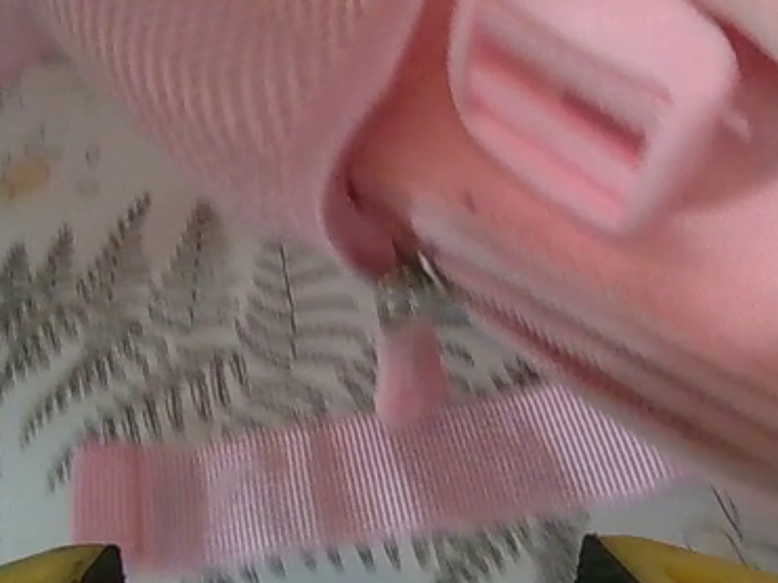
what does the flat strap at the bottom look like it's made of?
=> it looks like ribbed woven webbing, probably nylon or something similar.
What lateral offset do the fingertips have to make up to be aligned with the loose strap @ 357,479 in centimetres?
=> 0.2 centimeters right
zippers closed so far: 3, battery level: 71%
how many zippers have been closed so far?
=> 3 zippers have been closed so far.
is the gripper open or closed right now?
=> it's open
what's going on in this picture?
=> a close-up of a pink zippered bag with pink straps and a plastic buckle, lying on a pale surface with a dark fern print, with two yellow gripper tips at the bottom edge.
